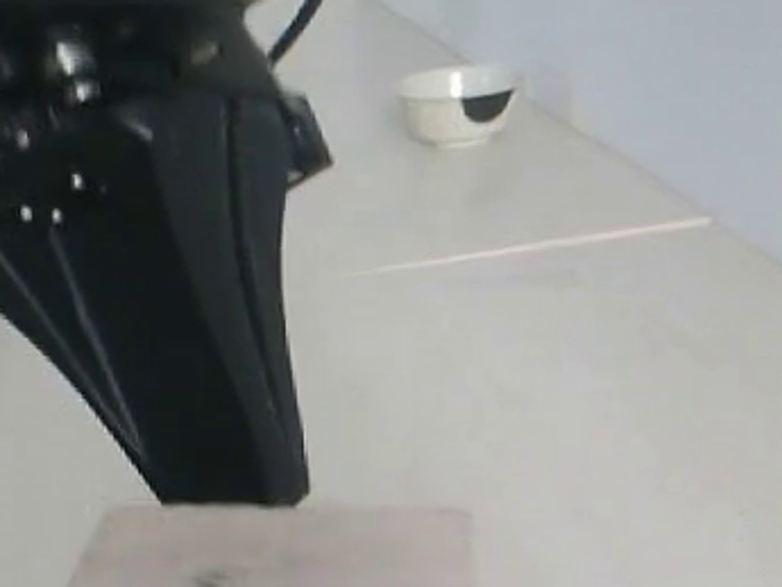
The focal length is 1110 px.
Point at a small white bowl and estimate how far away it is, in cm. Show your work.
Location: (456, 105)
Edge pixels: (405, 110), (511, 102)
Apparent size = √((511 - 405)² + (110 - 102)²) = 106 px
Real size ≈ 9.8 cm
Distance = focal length · real size / apparent size = 1110 · 9.8 / 106 = 102.6 cm
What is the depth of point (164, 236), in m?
0.18
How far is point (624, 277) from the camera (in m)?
0.74
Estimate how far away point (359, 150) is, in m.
1.08
